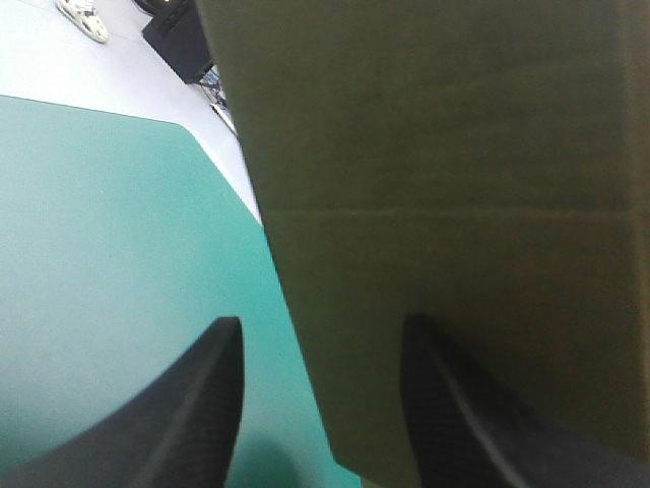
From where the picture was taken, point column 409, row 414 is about 11.0 cm away.
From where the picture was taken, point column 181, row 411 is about 7.7 cm away.
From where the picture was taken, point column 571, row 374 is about 10.3 cm away.
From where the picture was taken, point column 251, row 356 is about 59.1 cm away.
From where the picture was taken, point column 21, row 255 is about 44.3 cm away.
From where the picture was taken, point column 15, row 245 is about 44.5 cm away.
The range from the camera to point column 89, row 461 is 6.4 cm.
